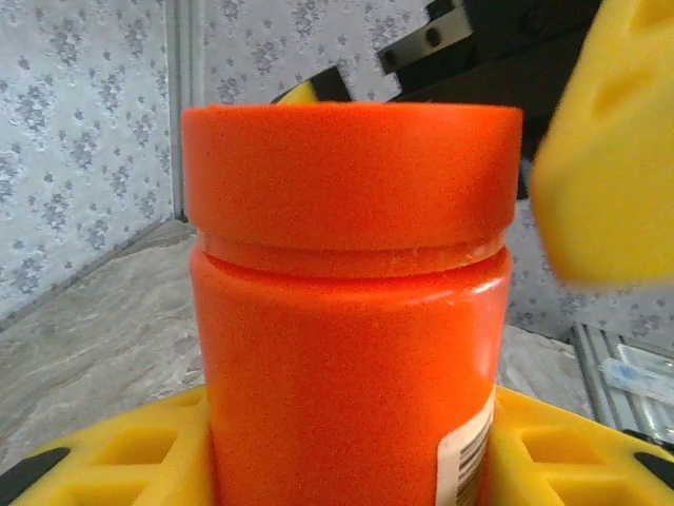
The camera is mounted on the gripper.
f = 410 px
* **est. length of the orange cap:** 43 mm
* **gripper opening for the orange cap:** 19 mm
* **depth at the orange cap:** 42 mm
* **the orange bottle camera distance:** 46 mm
